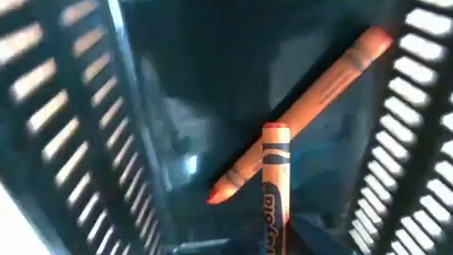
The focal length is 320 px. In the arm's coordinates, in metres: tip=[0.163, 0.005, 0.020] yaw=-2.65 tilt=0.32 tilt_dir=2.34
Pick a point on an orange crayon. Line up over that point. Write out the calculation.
Orange crayon: pixel (274, 192)
Spot straight below the gripper: (269, 171)
Error right in the image: about -0.003 m
Error up in the image: about 0.014 m, after correcting for the viewing angle (in raw pixels, the point is below the landing spot)
Image right, in the arm's axes = (cos(yaw), sin(yaw)) = (cos(-2.65), sin(-2.65)) = (-0.882, -0.472)
Image up, in the arm's axes = (-sin(yaw), cos(yaw)) = (0.472, -0.882)
Move = error right * image right + error up * image up = -0.003 * (-0.882, -0.472) + 0.014 * (0.472, -0.882) = (0.009, -0.011) m
Target = tip + move = (0.163, 0.005) + (0.009, -0.011) = (0.172, -0.006) m
Distance to move = sqrt(0.009^2 + (-0.011)^2) = 0.014 m
Already lined up (within 0.02 m)? 0.014 < 0.02, so yes
